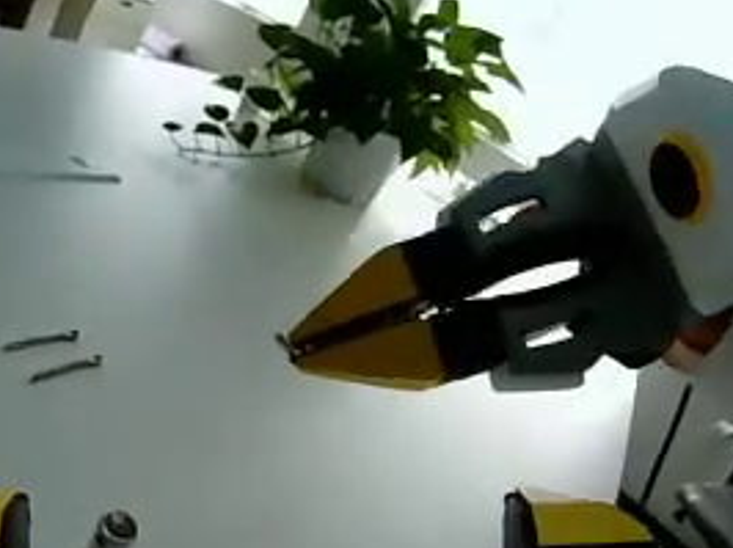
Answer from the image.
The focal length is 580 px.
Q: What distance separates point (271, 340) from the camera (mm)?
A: ~447 mm
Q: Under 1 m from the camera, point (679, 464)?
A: Nope
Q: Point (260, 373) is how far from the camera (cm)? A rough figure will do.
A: ~40 cm
